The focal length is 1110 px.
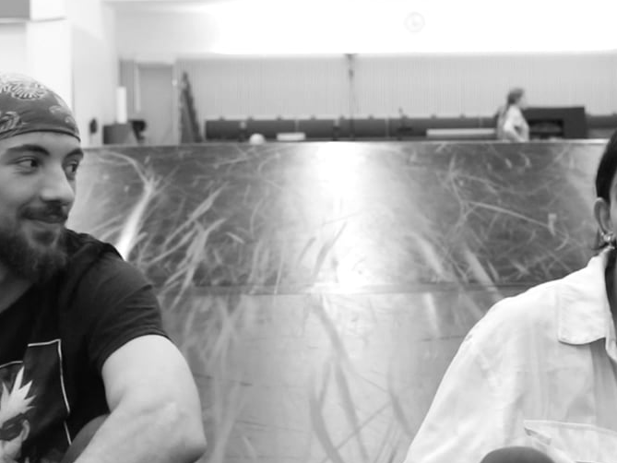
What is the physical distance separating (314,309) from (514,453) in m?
1.37

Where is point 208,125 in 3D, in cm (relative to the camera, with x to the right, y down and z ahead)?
(-115, -122, 1270)

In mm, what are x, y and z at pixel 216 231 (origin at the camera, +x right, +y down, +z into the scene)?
(-259, -2, 3108)

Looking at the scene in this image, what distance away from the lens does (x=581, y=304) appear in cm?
139

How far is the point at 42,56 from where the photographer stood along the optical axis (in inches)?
472

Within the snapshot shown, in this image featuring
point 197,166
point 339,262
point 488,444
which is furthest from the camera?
point 197,166

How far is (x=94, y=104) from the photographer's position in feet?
43.3

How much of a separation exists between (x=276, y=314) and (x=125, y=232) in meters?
0.71

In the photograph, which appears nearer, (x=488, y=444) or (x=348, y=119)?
(x=488, y=444)

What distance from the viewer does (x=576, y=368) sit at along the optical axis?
1371mm

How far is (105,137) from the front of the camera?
1277 centimetres

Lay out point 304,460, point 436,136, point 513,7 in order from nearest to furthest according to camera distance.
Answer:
1. point 304,460
2. point 436,136
3. point 513,7

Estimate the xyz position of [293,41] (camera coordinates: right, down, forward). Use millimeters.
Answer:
(-194, -2447, 14177)

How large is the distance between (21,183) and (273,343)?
101 cm

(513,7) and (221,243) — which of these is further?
(513,7)

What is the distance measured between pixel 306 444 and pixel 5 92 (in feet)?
2.74

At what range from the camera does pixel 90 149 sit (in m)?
3.87

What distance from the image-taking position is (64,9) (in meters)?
11.9

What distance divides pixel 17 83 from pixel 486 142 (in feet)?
8.45

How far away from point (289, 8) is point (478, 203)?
11.2 meters

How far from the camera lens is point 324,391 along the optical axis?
216 cm

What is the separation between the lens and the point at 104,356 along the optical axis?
143cm

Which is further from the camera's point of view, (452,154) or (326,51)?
(326,51)
